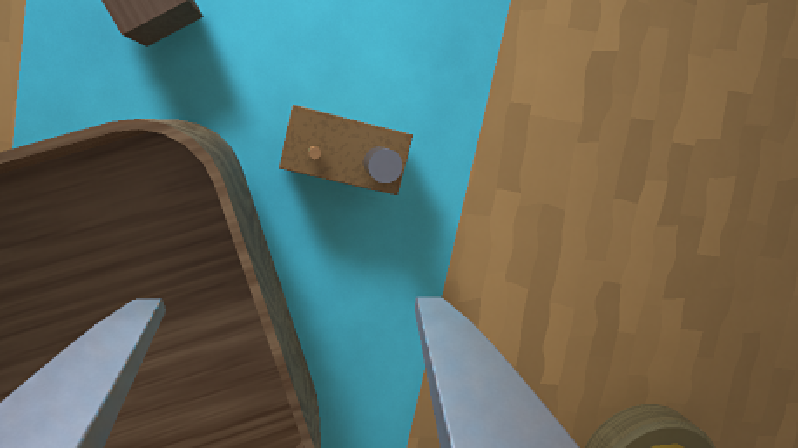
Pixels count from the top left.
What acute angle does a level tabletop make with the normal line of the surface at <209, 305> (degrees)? 90
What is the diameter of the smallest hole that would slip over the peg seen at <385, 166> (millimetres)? 16
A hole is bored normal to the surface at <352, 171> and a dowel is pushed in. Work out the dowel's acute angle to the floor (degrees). 90
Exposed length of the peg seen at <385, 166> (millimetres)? 19
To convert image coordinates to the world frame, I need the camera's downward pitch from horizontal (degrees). 73
